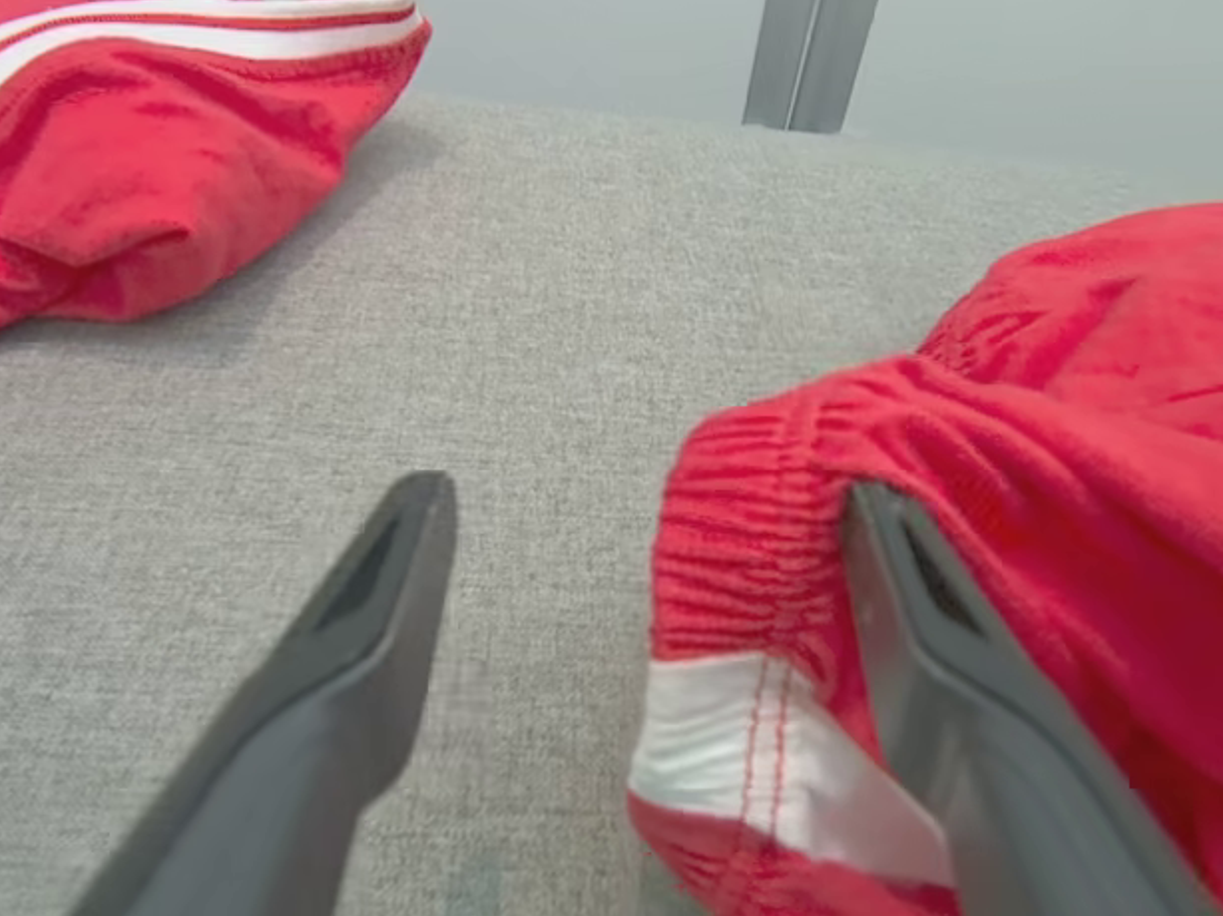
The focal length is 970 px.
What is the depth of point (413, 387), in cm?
22.4
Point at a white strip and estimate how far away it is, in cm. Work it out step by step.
Location: (730, 701)
Opposite edges: (778, 841), (823, 707)
Span in pixels = √((823 − 778)² + (841 − 707)²) = 141 px
Actual span ≈ 1.7 cm
Depth = focal length × actual span ÷ span in pixels = 970 × 1.7 ÷ 141 = 11.7 cm
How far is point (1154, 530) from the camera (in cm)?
10.8
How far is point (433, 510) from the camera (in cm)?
9.6
